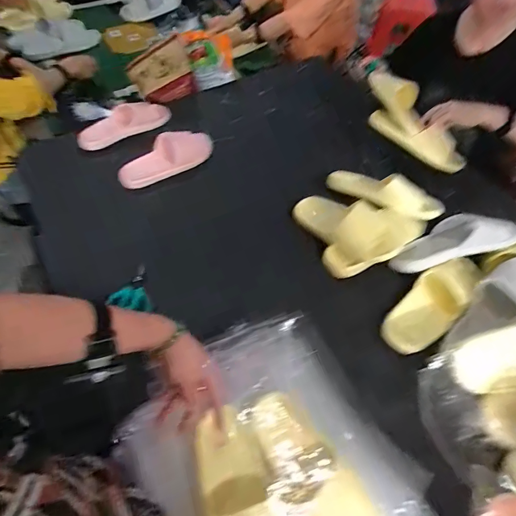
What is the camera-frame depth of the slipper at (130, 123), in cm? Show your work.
Opposite edges: (77, 142), (167, 108)
Physical span across the line of sight ~ 25.8 cm
Apparent span = sqrt((167 - 77)**2 + (142 - 108)**2) = 96 px
Focal length ~ 380 px
Distance from the camera = focal length * physical span / apparent span = 380 * 25.8 / 96 = 102.1 cm
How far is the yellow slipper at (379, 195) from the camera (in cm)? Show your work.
Opposite edges: (333, 172), (445, 212)
Physical span across the line of sight ~ 27.2 cm
Apparent span = sqrt((445 - 333)**2 + (212 - 172)**2) = 119 px
Distance from the camera = focal length * physical span / apparent span = 380 * 27.2 / 119 = 86.9 cm
